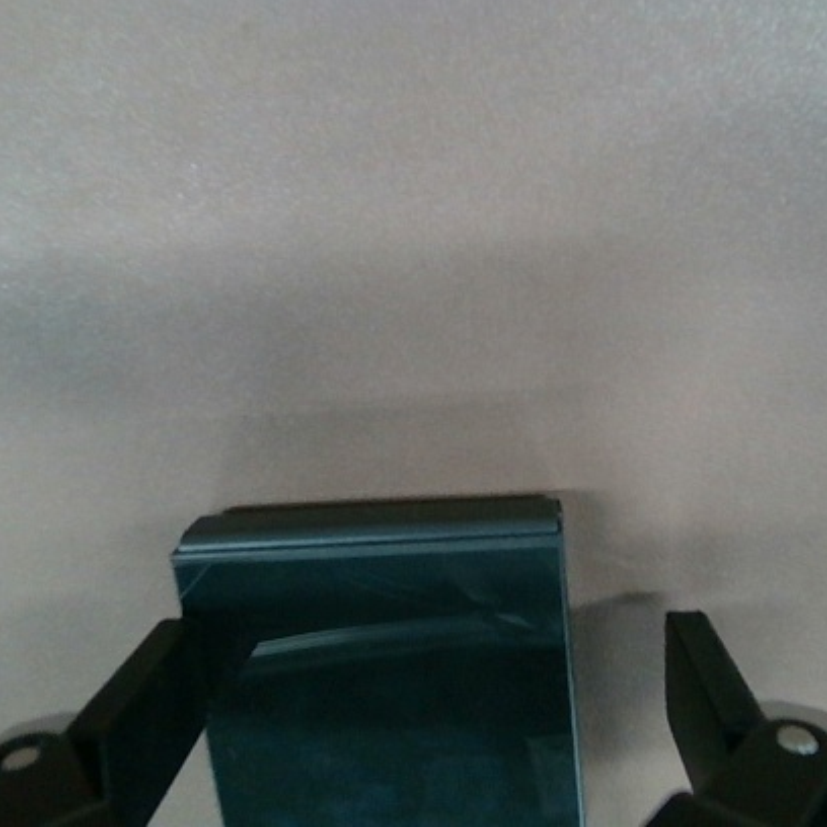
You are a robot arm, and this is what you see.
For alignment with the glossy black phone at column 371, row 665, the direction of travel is left.
